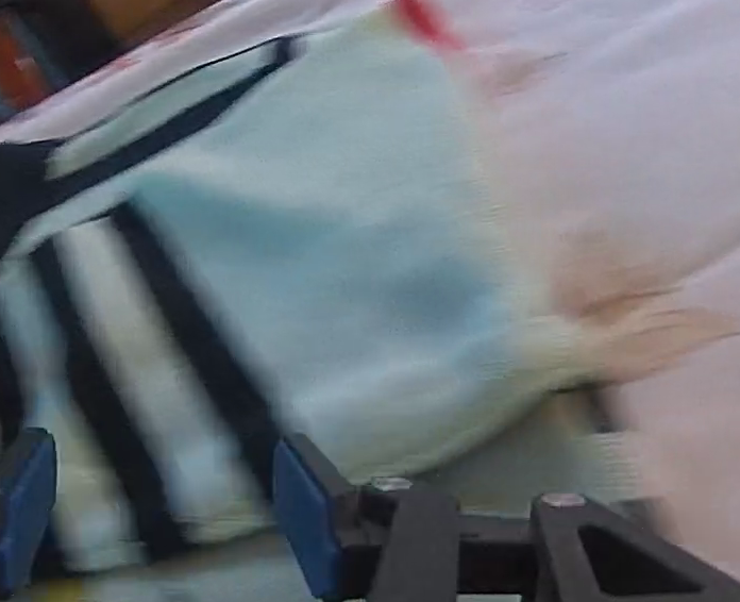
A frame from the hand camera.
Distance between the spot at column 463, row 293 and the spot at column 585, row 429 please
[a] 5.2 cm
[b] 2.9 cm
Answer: a
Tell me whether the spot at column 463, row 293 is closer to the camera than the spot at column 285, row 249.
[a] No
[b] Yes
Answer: b
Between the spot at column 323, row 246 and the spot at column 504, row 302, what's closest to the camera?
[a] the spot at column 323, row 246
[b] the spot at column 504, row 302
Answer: b
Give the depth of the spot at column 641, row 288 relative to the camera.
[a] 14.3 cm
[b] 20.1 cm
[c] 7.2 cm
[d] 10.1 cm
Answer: b
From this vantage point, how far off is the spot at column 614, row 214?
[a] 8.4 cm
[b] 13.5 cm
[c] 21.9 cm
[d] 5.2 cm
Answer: c
